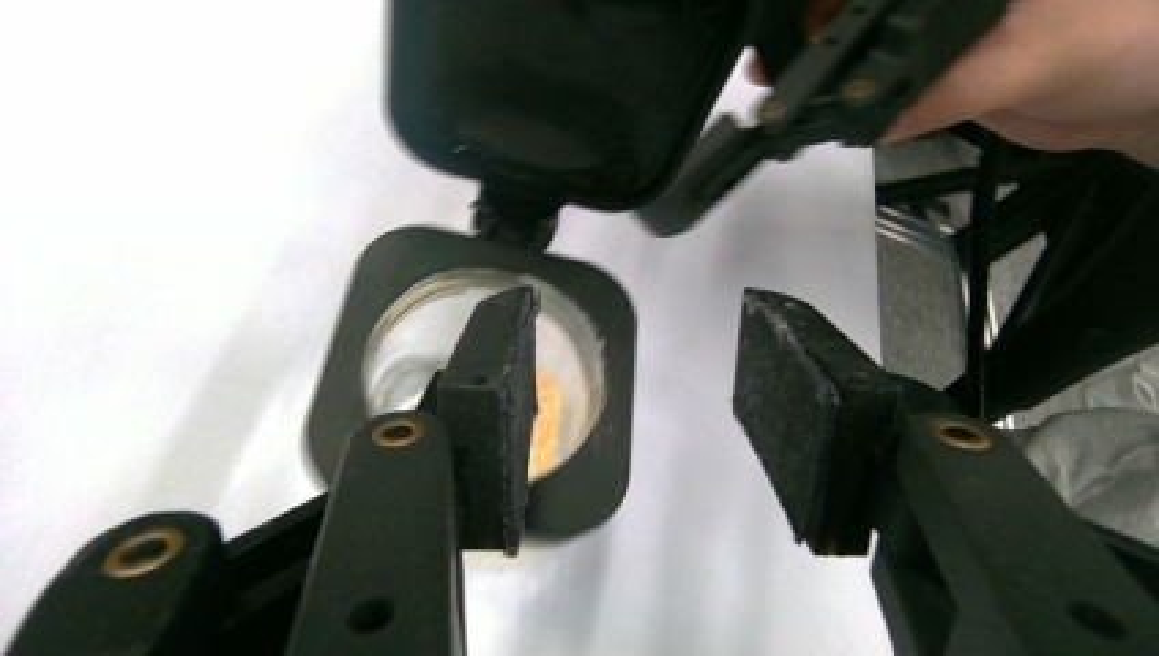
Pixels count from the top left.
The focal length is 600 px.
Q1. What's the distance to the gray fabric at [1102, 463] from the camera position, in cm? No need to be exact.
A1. 30 centimetres.

